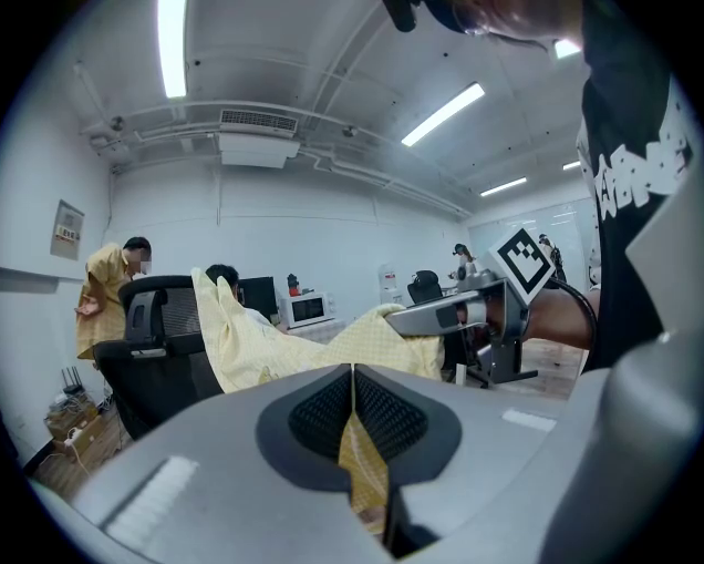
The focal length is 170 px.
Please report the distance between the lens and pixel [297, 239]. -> About 2.37 metres.
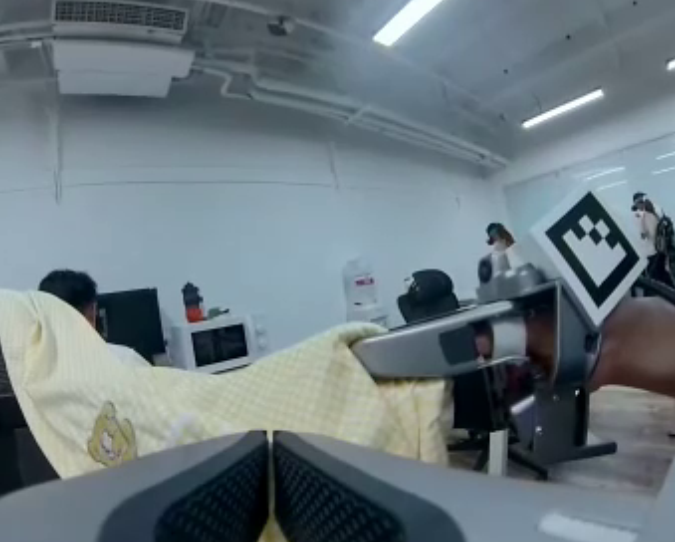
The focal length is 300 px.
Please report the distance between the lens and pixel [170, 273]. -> About 2.10 metres.
